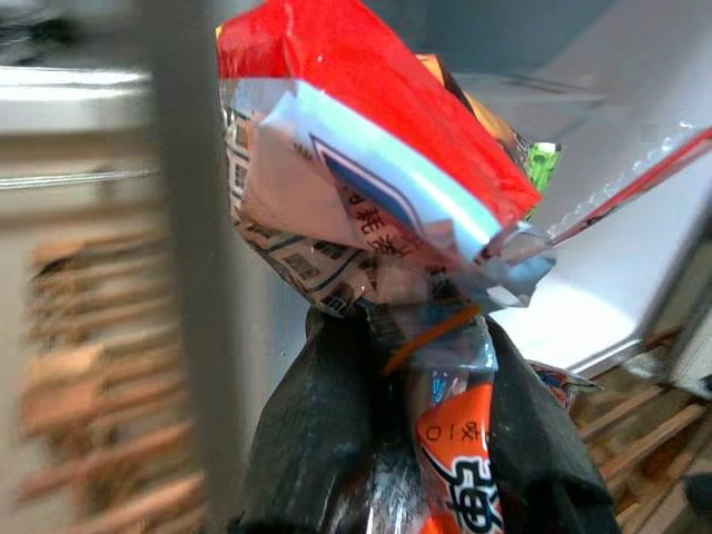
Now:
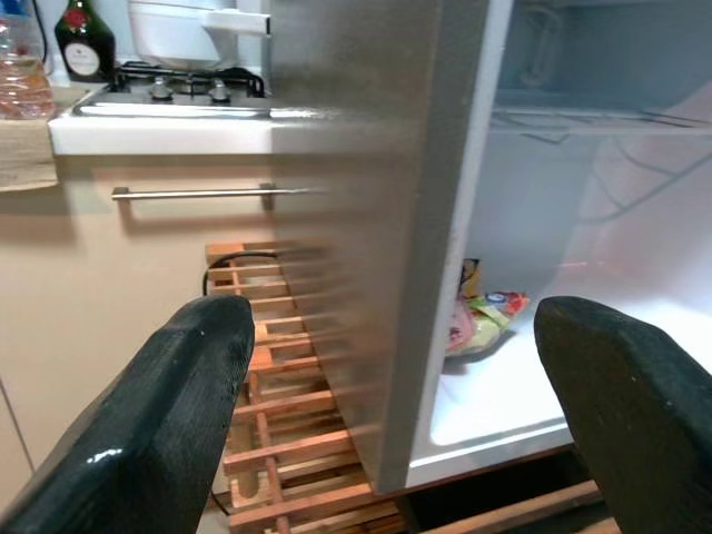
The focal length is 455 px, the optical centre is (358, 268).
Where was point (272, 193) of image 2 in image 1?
[109, 178]
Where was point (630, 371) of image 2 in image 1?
on the gripper
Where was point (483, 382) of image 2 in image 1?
hidden
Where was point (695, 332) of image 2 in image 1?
[571, 302]
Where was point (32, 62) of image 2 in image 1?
out of view
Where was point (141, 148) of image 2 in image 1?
out of view
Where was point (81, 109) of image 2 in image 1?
out of view
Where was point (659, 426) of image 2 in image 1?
on the gripper
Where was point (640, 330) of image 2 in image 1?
on the gripper
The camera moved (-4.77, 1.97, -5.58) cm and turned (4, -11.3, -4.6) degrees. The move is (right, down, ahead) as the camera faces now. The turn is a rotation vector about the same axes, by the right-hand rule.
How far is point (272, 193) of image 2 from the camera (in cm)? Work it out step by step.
In image 1: (109, 178)
Lens distortion: small
With the camera's turn undone = (109, 178) rotated by (-4, 11.3, 4.6) degrees = (223, 202)
Disparity in x = 223 - 272 = -49 px
Pixels from centre = 223 - 358 = -135 px
Depth = (focal length * move right - pixels from centre * move ahead) / disparity = (455 * (-4.77) - (-135) * (-5.58)) / (-49) = (-2170.35 - 753.3) / (-49) = -2923.65 / (-49) = 59.7 cm
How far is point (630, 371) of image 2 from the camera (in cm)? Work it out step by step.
In image 1: it moves with the camera, so can't triangulate
Estimated depth: about 6.9 cm
